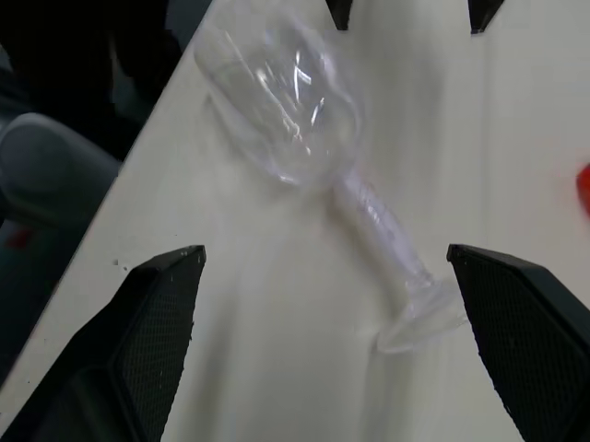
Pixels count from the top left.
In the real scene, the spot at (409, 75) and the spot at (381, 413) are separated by 8.8 inches, point to point.
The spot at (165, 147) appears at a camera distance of 8.1 inches.
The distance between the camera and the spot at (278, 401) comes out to 6.8 inches.
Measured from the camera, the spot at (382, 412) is 7.2 inches away.
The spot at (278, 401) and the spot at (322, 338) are 1.4 inches apart.
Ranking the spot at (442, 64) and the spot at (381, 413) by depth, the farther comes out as the spot at (442, 64).
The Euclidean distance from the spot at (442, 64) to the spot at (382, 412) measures 9.6 inches.
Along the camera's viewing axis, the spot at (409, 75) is 10.3 inches out.
